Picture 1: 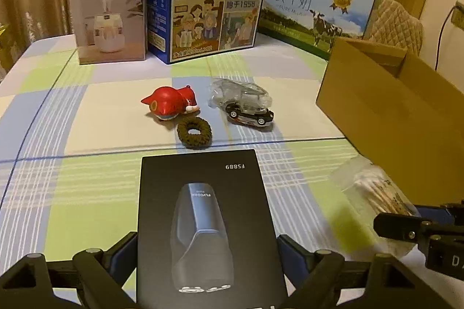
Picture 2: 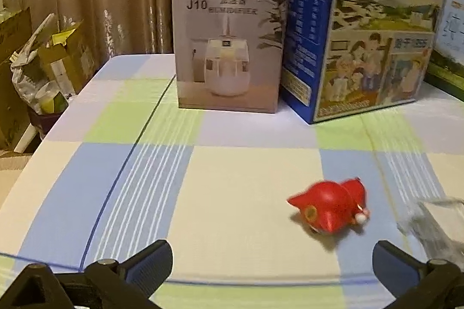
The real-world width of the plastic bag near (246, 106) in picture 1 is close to 0.057 meters.
